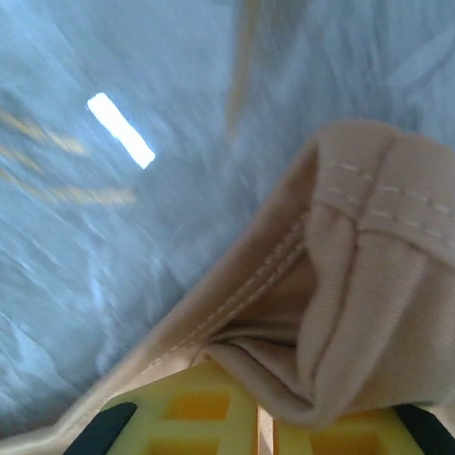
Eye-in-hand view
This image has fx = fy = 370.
To line up with the tan cloth at (x=356, y=299), the gripper must shift right.
In end-effector coordinates, the vertical delta from the gripper's pointing axis to the tan cloth at (x=356, y=299) is 0.03 m up.
